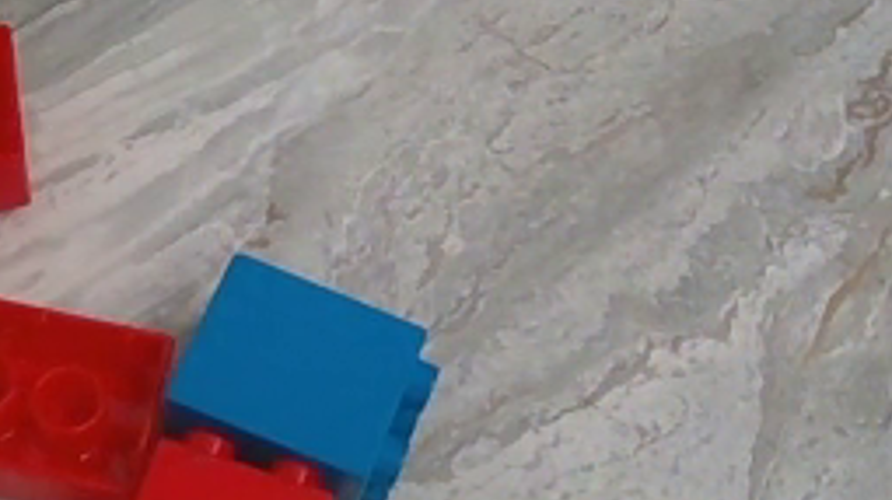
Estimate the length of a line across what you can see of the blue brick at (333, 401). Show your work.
Real size ~ 4.4 cm
Edges: (193, 332), (412, 441)
Apparent size = sqrt((412 - 193)**2 + (441 - 332)**2) = 245 px
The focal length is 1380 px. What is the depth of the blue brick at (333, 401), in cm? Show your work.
Distance = focal length * real size / apparent size = 1380 * 4.4 / 245 = 24.8 cm
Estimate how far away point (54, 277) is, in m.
0.279
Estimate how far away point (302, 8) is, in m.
0.314
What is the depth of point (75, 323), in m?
0.250
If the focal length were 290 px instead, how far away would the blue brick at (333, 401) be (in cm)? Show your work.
Distance = focal length * real size / apparent size = 290 * 4.4 / 245 = 5.2 cm
